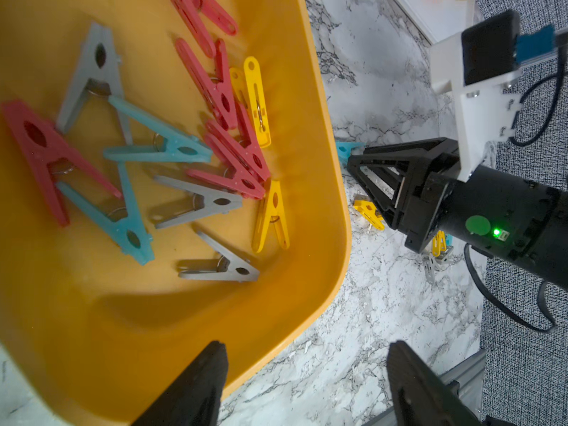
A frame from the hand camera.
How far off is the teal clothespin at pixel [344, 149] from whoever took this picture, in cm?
Approx. 24.8 cm

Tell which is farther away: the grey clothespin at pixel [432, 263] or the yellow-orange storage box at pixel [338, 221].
The grey clothespin

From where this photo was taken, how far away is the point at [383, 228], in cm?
Approx. 28.2 cm

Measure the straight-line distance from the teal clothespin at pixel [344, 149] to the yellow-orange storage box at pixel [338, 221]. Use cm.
Approx. 10.9 cm

